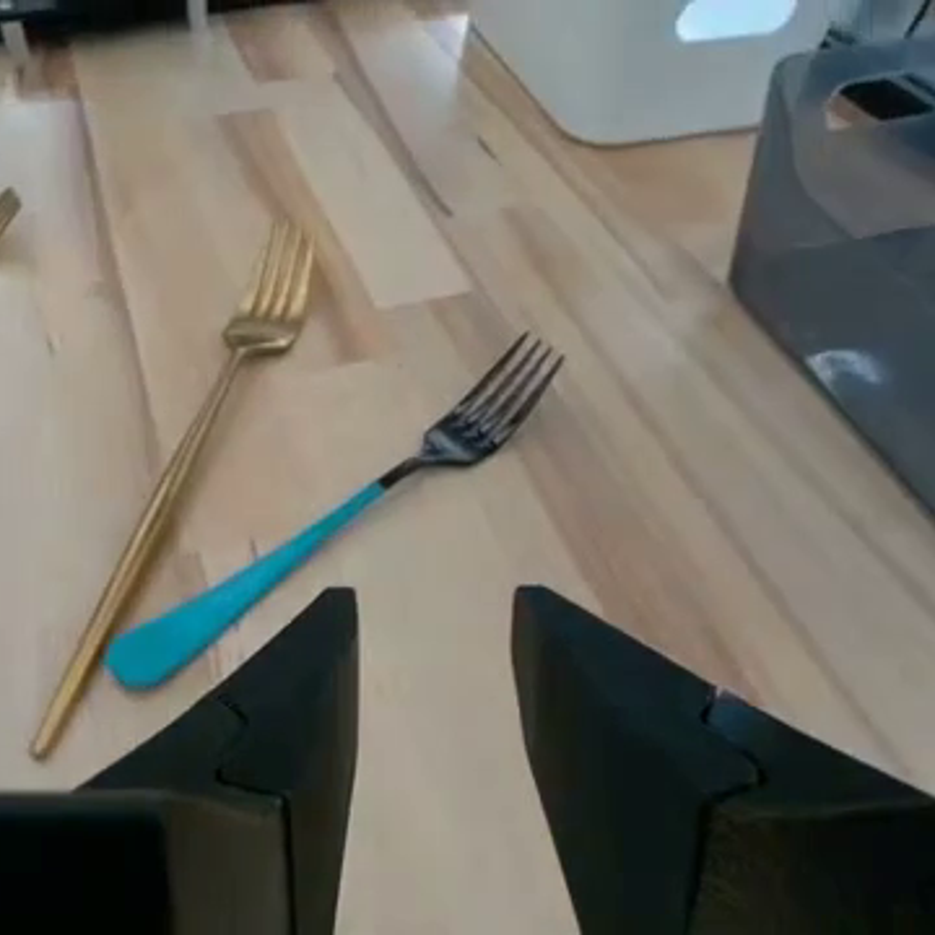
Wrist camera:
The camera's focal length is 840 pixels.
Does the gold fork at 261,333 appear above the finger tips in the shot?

Yes.

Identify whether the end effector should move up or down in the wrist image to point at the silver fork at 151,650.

Down.

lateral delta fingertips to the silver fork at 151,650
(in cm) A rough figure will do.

Left by 7 centimetres.

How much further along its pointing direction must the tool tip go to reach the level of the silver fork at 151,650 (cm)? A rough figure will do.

Approx. 10 centimetres.

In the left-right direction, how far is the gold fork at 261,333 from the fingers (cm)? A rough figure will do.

Left by 5 centimetres.

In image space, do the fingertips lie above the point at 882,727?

Yes.

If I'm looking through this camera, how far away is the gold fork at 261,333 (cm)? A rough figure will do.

Approx. 32 centimetres.

